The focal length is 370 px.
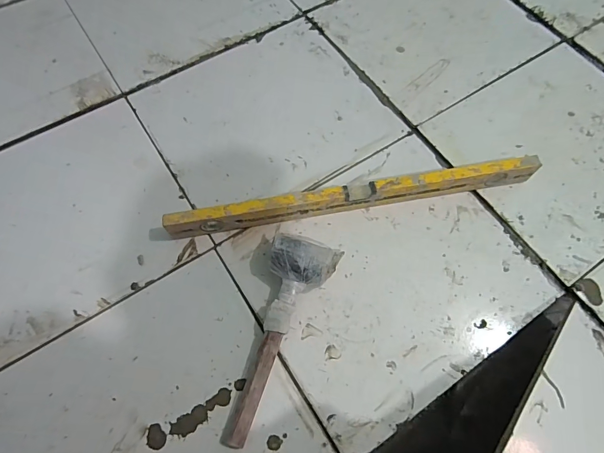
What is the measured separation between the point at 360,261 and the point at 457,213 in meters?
0.182

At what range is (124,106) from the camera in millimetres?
696

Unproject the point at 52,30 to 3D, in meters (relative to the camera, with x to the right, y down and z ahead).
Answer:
(-0.524, -0.412, 0.785)

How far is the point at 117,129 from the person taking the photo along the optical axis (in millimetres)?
671

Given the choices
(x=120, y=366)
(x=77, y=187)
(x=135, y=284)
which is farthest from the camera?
(x=77, y=187)

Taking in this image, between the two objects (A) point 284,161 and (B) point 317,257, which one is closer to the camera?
(B) point 317,257

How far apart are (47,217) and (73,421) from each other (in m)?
0.309

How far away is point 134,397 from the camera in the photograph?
489 mm

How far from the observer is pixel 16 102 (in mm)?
705

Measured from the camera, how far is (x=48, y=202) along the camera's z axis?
60.6 centimetres

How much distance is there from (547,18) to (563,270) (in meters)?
0.569

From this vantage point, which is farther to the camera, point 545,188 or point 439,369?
point 545,188

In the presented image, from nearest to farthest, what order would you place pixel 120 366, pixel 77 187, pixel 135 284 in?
pixel 120 366 < pixel 135 284 < pixel 77 187

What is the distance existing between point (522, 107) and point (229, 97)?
543mm

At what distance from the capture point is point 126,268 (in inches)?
22.16

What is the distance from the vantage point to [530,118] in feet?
2.242

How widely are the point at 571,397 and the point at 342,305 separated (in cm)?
28.3

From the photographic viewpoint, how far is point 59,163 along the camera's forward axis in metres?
0.636

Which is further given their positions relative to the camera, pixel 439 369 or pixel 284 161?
pixel 284 161

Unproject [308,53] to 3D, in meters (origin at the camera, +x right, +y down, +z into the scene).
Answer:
(0.012, -0.349, 0.752)

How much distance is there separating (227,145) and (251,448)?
466mm

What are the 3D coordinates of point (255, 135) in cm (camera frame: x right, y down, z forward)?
(-8.3, -16.2, 66.5)

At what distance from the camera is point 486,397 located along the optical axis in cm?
48.2
